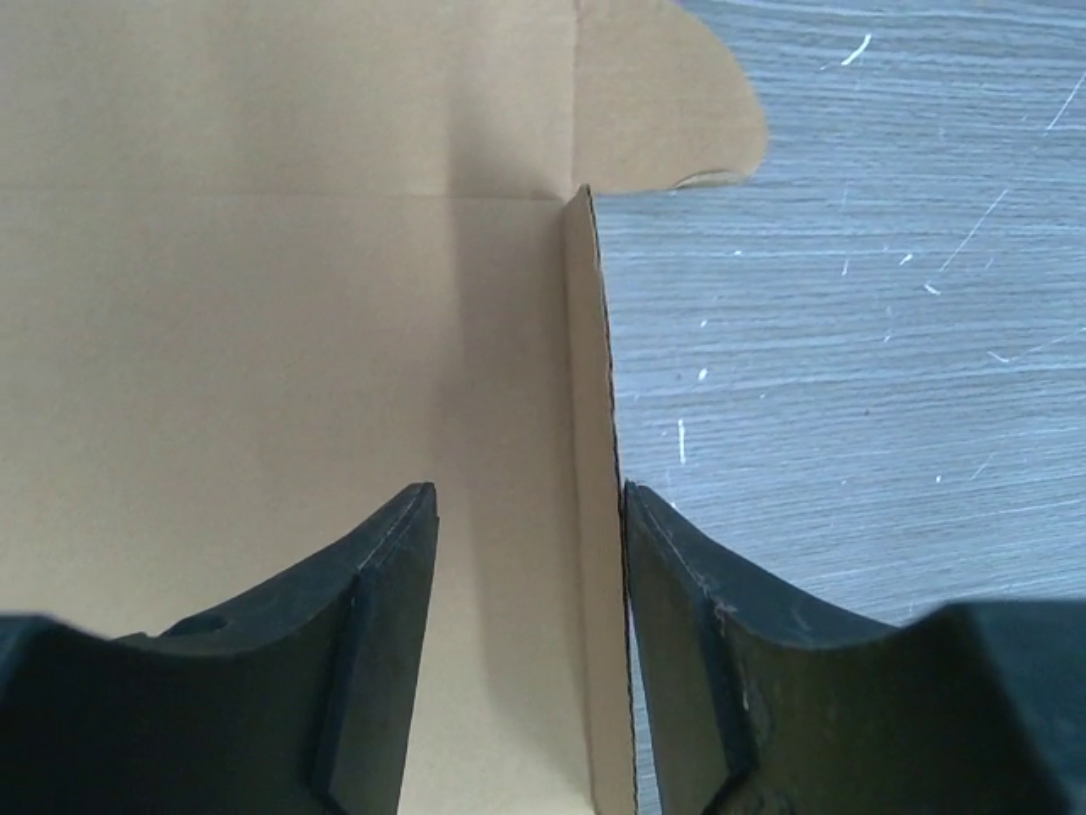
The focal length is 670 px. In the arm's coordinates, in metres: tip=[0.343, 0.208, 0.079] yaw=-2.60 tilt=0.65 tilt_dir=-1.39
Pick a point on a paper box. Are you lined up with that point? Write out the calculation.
Paper box: at (302, 289)
Going straight down, the gripper lands at: (473, 416)
Gap right in the picture ≈ -0.047 m
Gap up in the picture ≈ 0.041 m
Picture right, in the arm's axes = (cos(yaw), sin(yaw)) = (cos(-2.60), sin(-2.60)) = (-0.857, -0.516)
Picture up, in the arm's axes = (-sin(yaw), cos(yaw)) = (0.516, -0.857)
Move = gap right × picture right + gap up × picture up = -0.047 × (-0.857, -0.516) + 0.041 × (0.516, -0.857) = (0.061, -0.011) m
New position = tip + move = (0.343, 0.208) + (0.061, -0.011) = (0.404, 0.197) m
Distance to move = √(0.061² + (-0.011)²) = 0.062 m
Lined up (within 0.02 m)? 0.062 ≥ 0.02, so no
